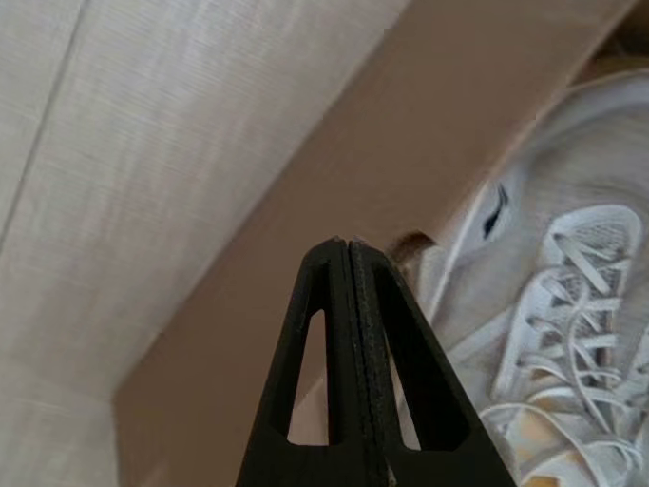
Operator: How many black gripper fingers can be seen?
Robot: Two black gripper fingers can be seen.
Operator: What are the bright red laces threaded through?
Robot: The laces are white, not red; they're threaded through a shoe.
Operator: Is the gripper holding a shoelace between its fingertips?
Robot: No, its fingertips are closed together with no lace between them.
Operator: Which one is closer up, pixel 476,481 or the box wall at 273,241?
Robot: pixel 476,481
